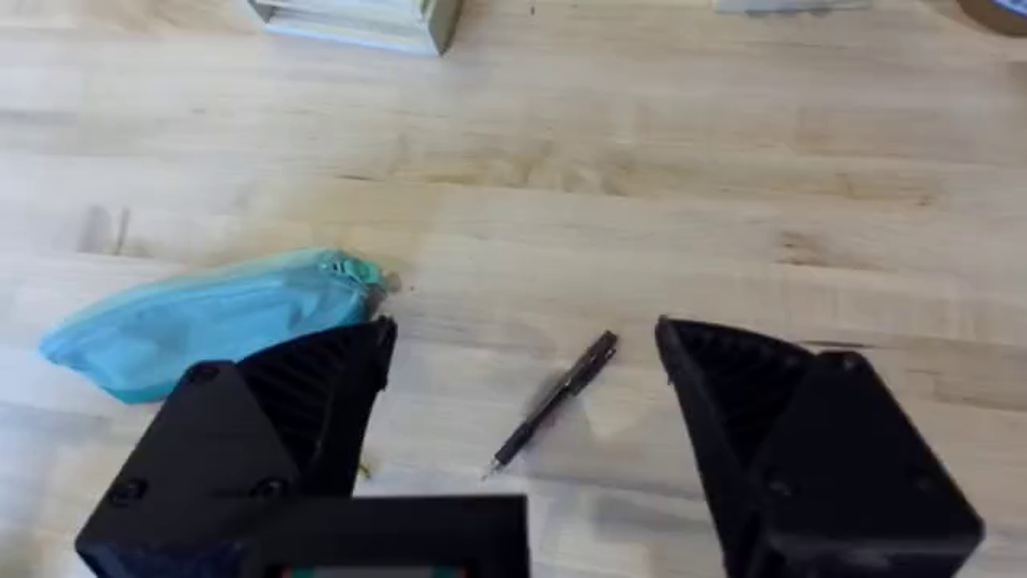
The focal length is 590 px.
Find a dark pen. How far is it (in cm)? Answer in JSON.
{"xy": [552, 400], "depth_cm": 44.7}
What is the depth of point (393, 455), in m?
0.46
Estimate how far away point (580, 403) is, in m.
0.45
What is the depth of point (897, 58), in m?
0.48
